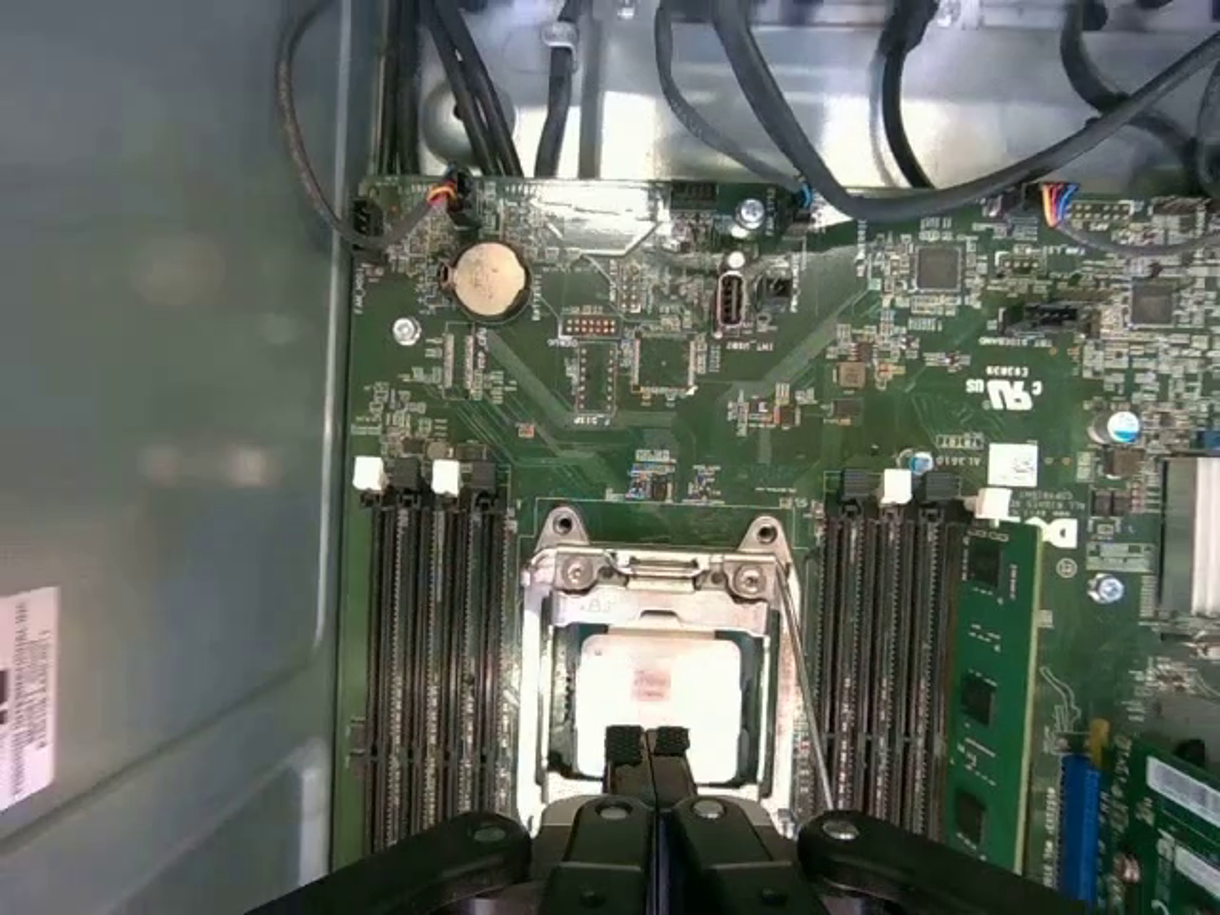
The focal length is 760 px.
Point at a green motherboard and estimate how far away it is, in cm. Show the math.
Pixel: (955, 399)
Endpoints: (345, 517), (1159, 542)
Apparent size = sqrt((1159 - 345)**2 + (542 - 517)**2) = 814 px
Actual size ~ 22.4 cm
Distance from the camera = focal length * actual size / apparent size = 760 * 22.4 / 814 = 20.9 cm
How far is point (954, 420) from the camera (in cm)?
20.6
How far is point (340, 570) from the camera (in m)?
0.21
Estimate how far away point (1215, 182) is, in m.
0.20
